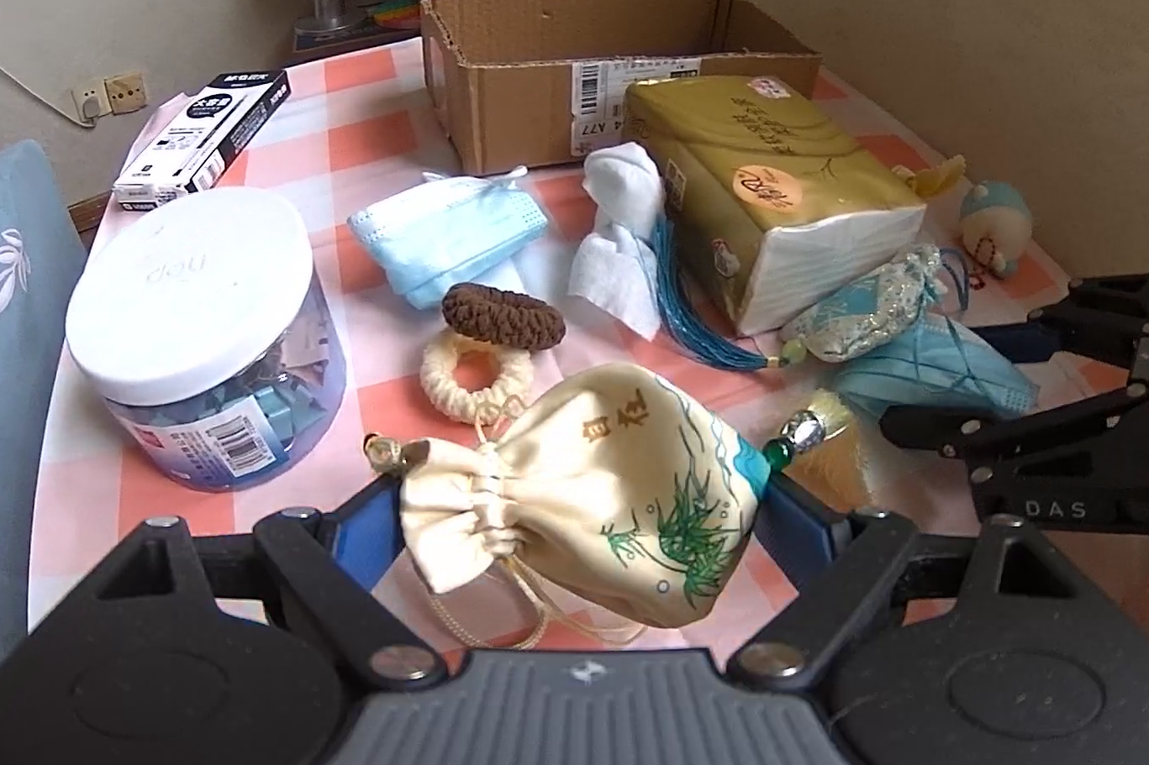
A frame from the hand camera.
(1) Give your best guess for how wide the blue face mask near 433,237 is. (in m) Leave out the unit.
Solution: 0.05
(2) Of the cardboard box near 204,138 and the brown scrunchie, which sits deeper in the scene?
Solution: cardboard box
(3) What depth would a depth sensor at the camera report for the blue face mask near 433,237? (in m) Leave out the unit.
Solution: 0.25
